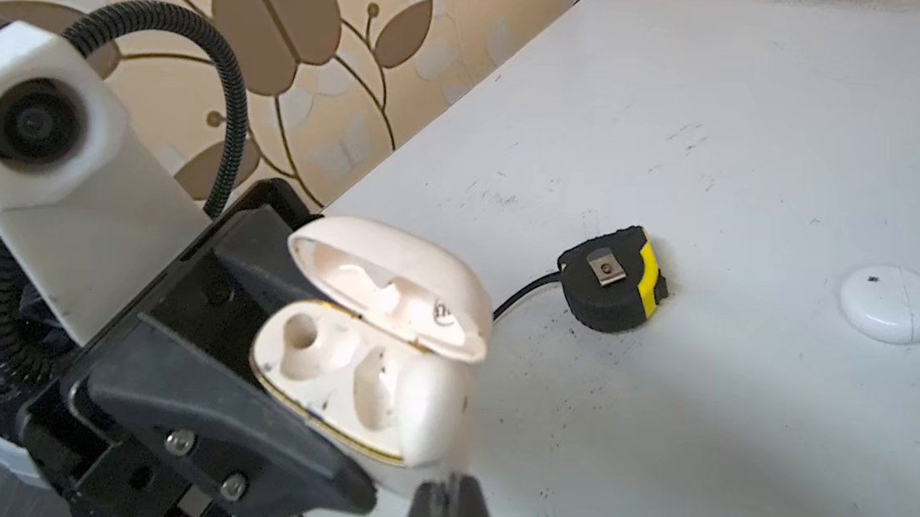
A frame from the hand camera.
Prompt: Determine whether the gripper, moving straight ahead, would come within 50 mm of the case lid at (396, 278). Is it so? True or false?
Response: true

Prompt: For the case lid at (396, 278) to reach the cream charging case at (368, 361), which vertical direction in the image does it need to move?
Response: down

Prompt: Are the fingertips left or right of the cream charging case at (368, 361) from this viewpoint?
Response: right

